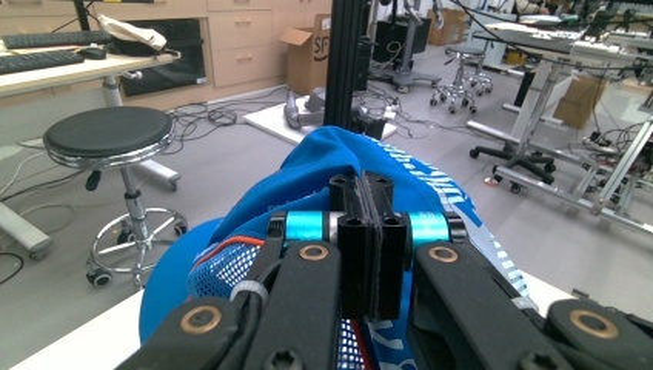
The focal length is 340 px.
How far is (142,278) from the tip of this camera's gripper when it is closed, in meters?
1.208

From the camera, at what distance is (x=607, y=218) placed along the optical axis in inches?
62.50

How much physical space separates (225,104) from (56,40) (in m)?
1.317

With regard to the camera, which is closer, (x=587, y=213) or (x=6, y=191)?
(x=6, y=191)

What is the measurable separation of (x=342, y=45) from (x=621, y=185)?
1.665 metres

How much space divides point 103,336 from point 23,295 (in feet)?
3.466

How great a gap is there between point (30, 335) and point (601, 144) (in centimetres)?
326.8

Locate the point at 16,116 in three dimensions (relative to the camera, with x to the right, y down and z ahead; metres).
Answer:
(-1.231, -0.271, 1.317)

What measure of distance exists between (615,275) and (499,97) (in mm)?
2322

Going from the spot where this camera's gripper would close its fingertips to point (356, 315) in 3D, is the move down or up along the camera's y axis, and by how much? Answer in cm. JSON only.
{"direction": "down", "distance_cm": 2.7}

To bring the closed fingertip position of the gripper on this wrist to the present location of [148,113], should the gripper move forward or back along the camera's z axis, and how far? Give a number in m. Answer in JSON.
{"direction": "forward", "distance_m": 0.900}

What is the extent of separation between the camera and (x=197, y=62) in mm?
2440

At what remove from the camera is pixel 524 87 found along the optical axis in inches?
112.52

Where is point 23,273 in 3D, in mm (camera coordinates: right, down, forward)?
(-1049, 308, 1150)

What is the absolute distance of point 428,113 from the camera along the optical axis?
2.771 metres

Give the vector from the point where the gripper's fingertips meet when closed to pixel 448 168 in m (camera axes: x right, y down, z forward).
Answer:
(0.722, -0.103, 1.883)

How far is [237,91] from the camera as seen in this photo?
2.779m

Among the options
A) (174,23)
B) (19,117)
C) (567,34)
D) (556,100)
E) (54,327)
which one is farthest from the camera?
(556,100)

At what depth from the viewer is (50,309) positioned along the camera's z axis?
1.046 meters

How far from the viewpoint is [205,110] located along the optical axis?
245.8 centimetres

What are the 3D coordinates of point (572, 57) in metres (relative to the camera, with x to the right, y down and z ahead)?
(1.001, -0.518, 1.351)

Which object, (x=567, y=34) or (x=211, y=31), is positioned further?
(x=211, y=31)

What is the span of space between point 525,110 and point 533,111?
0.280 metres

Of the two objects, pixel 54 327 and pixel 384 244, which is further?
pixel 54 327

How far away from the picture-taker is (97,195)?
1558mm

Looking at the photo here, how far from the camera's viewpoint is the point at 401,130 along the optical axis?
242.2 centimetres

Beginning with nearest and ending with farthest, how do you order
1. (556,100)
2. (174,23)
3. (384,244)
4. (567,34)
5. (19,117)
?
(384,244) → (19,117) → (567,34) → (174,23) → (556,100)
